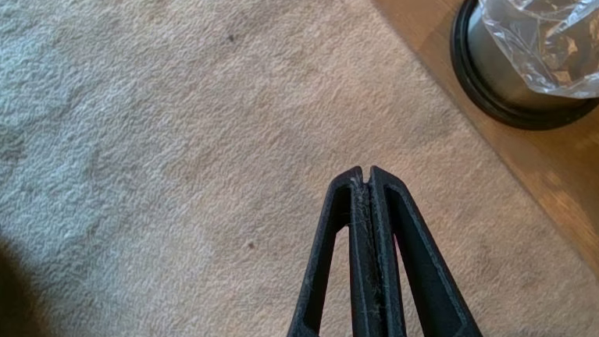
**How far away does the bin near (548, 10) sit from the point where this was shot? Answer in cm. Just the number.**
41.9

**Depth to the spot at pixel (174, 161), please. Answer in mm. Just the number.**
692

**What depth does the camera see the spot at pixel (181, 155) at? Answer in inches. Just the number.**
27.3

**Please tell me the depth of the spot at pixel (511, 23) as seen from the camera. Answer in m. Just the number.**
0.444

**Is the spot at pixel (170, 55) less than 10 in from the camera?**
No.

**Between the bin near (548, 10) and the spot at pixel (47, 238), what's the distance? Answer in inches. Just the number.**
25.0

